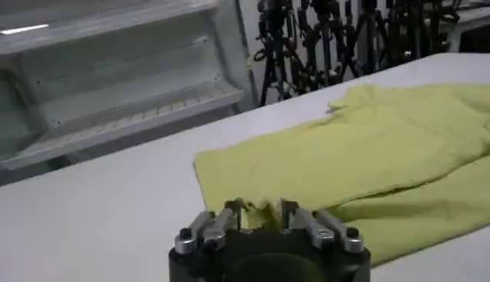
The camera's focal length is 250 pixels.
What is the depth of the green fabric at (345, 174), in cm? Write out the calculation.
Actual span ≈ 35.1 cm
Edge pixels: (198, 176), (485, 173)
Span in the image = √((485 - 198)² + (176 - 173)²) = 287 px
Depth = focal length · actual span / span in the image = 250 · 35.1 / 287 = 30.6 cm
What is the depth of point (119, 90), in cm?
123.3
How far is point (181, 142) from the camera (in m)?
0.527
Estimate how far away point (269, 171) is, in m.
0.355
